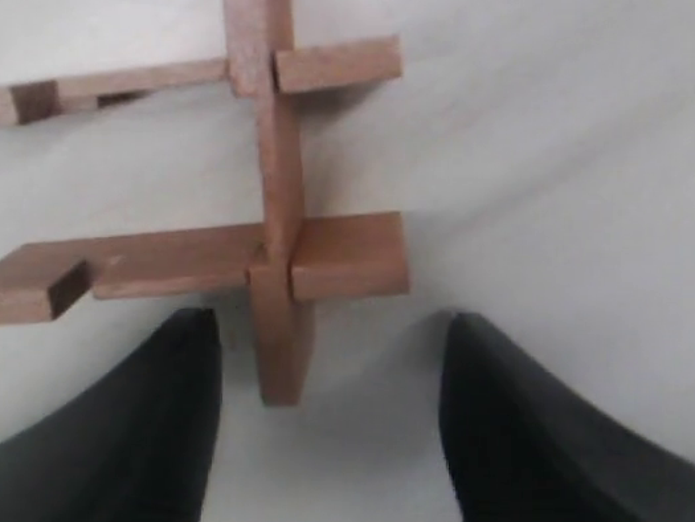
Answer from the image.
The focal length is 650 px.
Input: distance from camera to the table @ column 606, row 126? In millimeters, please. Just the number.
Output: 113
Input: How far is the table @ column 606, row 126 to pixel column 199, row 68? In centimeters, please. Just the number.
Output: 7.0
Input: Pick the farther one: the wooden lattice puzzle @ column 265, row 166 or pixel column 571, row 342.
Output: pixel column 571, row 342
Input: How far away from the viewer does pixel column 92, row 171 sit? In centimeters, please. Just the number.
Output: 12.1
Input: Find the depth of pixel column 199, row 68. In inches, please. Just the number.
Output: 3.9
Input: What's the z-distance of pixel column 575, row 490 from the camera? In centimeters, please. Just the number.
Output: 6.5
